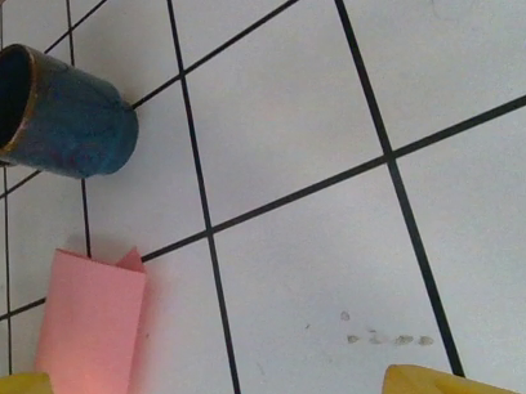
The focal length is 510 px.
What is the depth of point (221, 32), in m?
0.290
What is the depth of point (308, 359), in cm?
22.1
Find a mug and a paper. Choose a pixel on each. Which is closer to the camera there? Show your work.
Mug: at (47, 116), depth ≈ 26.3 cm
Paper: at (96, 299), depth ≈ 29.7 cm
Comparison: 26.3 < 29.7
Closer to the camera: mug
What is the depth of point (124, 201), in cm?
31.9
